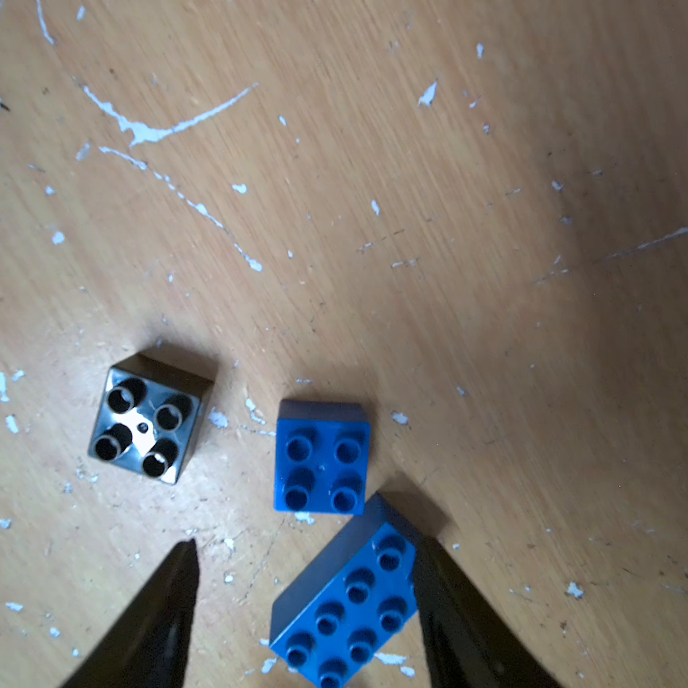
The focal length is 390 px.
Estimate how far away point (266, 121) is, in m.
0.129
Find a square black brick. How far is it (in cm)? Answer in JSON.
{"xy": [149, 420], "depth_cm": 12.7}
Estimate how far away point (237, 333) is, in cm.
14.1
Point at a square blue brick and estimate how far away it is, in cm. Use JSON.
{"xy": [319, 459], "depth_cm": 13.0}
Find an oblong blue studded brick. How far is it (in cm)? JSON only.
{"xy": [347, 601], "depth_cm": 13.5}
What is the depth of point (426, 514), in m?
0.153
